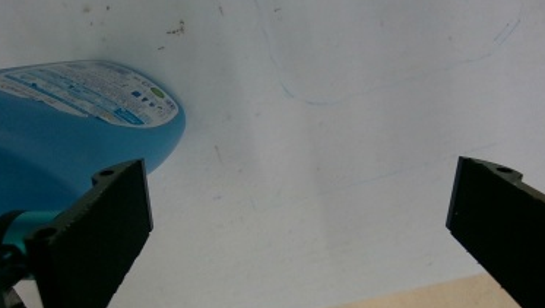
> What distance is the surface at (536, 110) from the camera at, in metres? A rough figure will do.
0.25 metres
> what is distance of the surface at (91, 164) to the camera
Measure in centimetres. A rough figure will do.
11 centimetres
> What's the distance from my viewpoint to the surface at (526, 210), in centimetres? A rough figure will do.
8 centimetres
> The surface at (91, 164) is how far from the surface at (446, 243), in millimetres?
292 millimetres
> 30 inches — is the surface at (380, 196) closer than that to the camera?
yes
